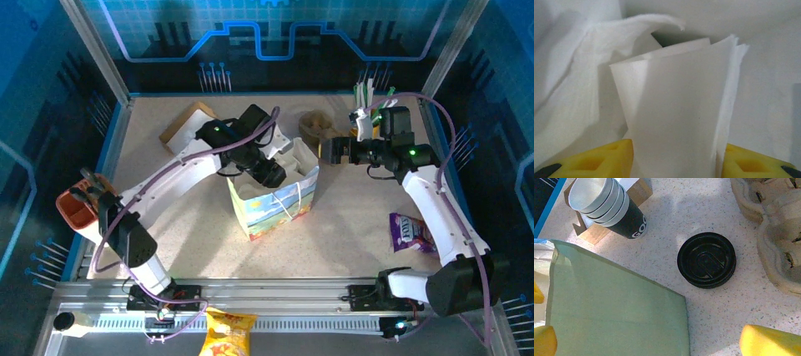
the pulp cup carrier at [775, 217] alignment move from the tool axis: Right: 16cm and up: 2cm.
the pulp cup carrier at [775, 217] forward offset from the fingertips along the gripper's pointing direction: 17cm.
